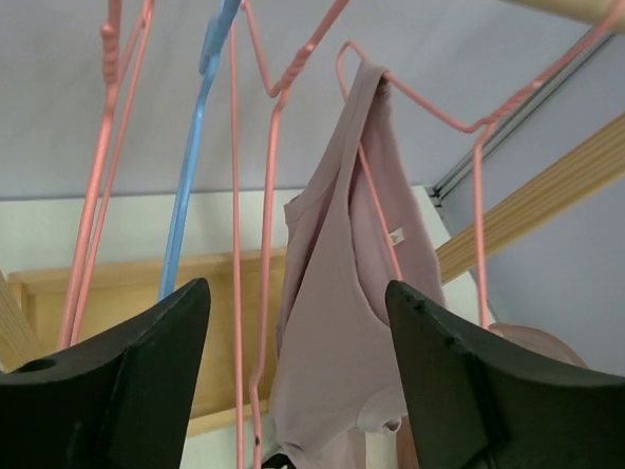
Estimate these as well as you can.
> What's the z-distance of pixel (44, 126) from the camera?
A: 50.5cm B: 27.1cm
A
> How long would a straight line from pixel (335, 224) to pixel (262, 273) be?
A: 25.0cm B: 37.1cm
A
> Which object lies further away from the lens, pixel (475, 281) or pixel (335, 224)?
A: pixel (475, 281) B: pixel (335, 224)
A
> is pixel (381, 297) nearer to camera compared to pixel (262, 273)
A: No B: Yes
B
> Judge whether pixel (310, 5) lies more than 100cm away from the camera.
A: Yes B: No
B
